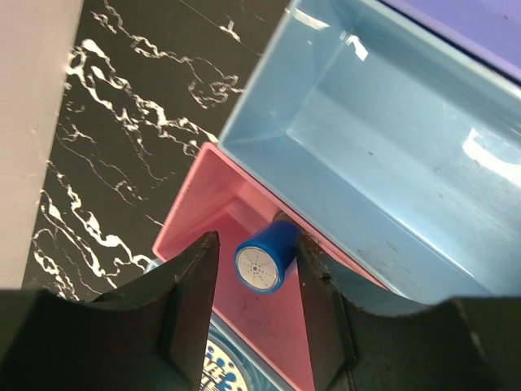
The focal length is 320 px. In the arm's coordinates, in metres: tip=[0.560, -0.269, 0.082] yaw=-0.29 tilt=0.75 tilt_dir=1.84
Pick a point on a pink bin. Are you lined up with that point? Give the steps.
Pink bin: pixel (220, 199)
Spot straight below the gripper: (257, 239)
Error right in the picture ≈ -0.043 m
Error up in the picture ≈ 0.006 m
Picture right, in the arm's axes = (cos(yaw), sin(yaw)) = (cos(-0.29), sin(-0.29)) = (0.958, -0.286)
Picture up, in the arm's axes = (-sin(yaw), cos(yaw)) = (0.286, 0.958)
Move = error right * picture right + error up * picture up = -0.043 * (0.958, -0.286) + 0.006 * (0.286, 0.958) = (-0.039, 0.018) m
Target = tip + move = (0.560, -0.269) + (-0.039, 0.018) = (0.521, -0.251) m
Distance to move = sqrt((-0.039)^2 + 0.018^2) = 0.043 m
Lined up (within 0.02 m)? 0.043 >= 0.02, so no
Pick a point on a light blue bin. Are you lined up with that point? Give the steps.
Light blue bin: pixel (377, 129)
Spot straight below the gripper: (257, 239)
Error right in the picture ≈ 0.042 m
Error up in the picture ≈ 0.050 m
Picture right, in the arm's axes = (cos(yaw), sin(yaw)) = (cos(-0.29), sin(-0.29)) = (0.958, -0.286)
Picture up, in the arm's axes = (-sin(yaw), cos(yaw)) = (0.286, 0.958)
Move = error right * picture right + error up * picture up = 0.042 * (0.958, -0.286) + 0.050 * (0.286, 0.958) = (0.055, 0.036) m
Target = tip + move = (0.560, -0.269) + (0.055, 0.036) = (0.615, -0.233) m
Distance to move = sqrt(0.055^2 + 0.036^2) = 0.066 m
Lined up (within 0.02 m)? 0.066 >= 0.02, so no
